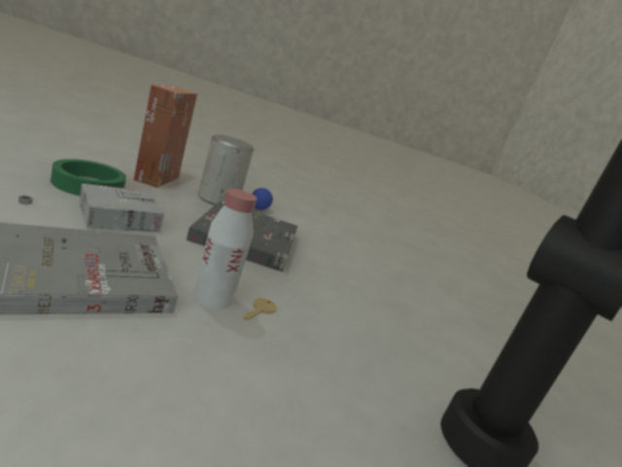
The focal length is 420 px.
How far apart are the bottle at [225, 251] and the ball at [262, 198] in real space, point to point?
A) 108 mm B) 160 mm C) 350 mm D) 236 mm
C) 350 mm
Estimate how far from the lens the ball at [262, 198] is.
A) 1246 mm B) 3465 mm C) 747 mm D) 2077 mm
C) 747 mm
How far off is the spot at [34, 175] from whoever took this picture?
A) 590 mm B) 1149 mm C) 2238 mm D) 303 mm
A) 590 mm
